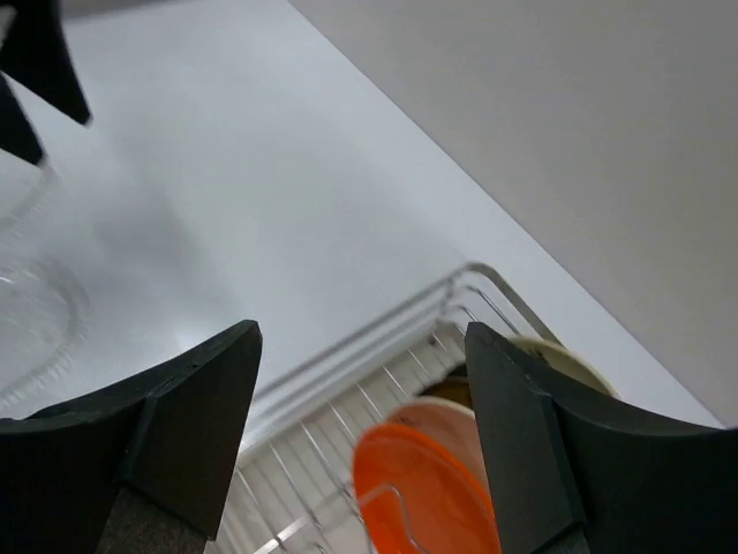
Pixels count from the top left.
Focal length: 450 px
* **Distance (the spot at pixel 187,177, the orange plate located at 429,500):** 45.8 centimetres
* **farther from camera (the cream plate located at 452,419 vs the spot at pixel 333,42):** the spot at pixel 333,42
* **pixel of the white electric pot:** not in this picture
